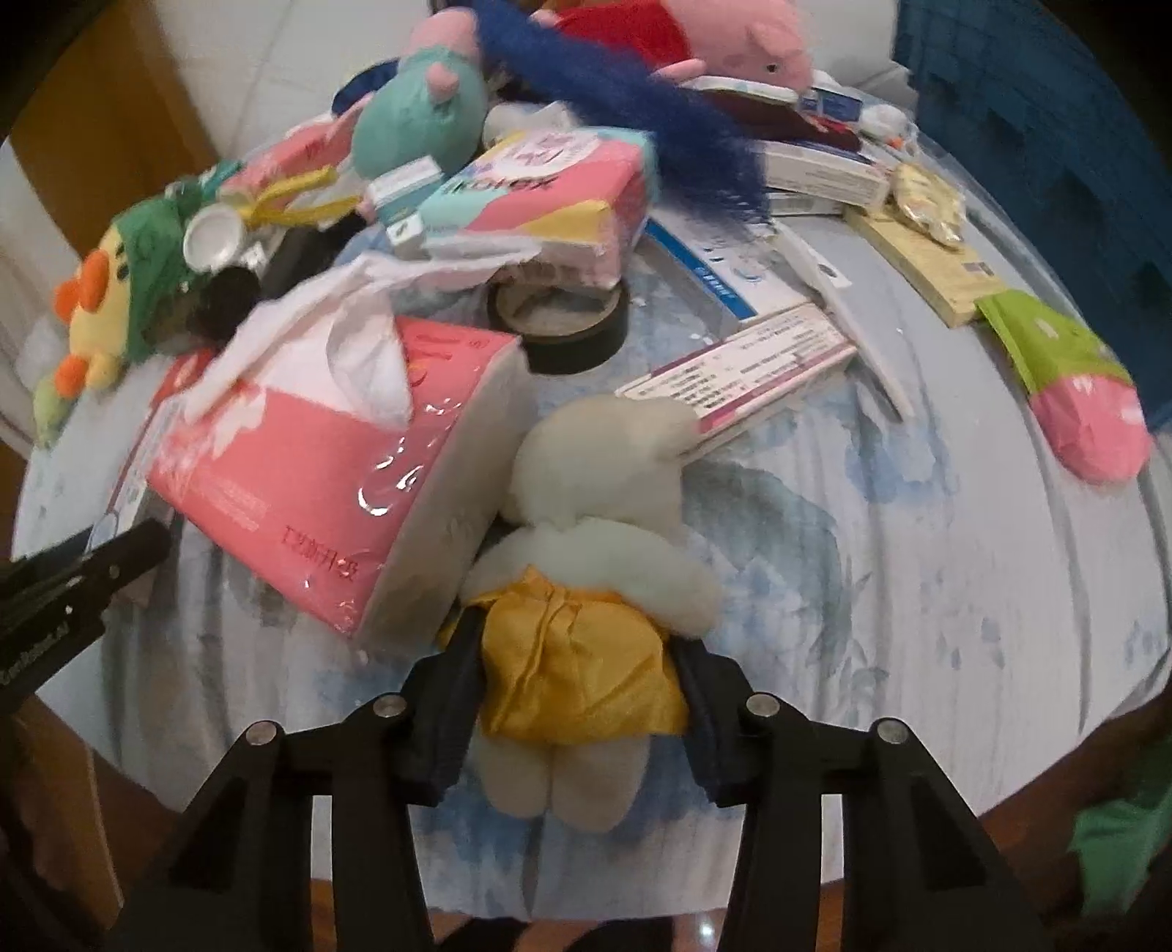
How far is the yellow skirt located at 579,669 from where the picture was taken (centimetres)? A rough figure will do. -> 9
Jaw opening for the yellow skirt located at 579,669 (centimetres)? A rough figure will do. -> 4
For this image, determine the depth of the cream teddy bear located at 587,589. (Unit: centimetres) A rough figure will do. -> 10
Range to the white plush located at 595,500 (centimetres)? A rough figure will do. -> 11
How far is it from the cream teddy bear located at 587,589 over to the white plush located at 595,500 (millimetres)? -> 22
